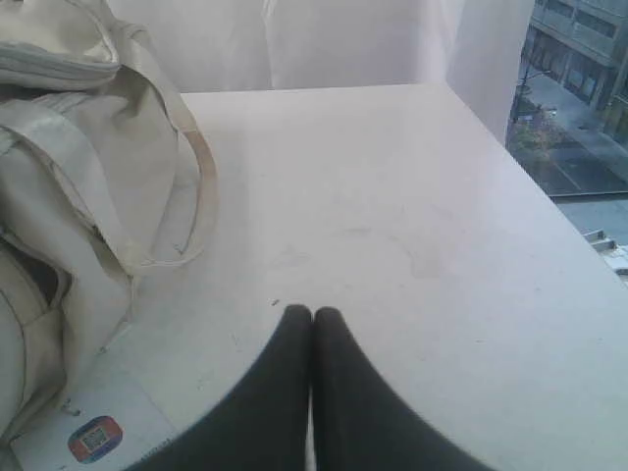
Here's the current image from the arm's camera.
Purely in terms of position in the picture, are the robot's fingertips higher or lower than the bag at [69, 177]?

Lower.

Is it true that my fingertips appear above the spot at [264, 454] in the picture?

Yes.

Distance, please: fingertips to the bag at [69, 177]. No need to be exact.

19 centimeters.

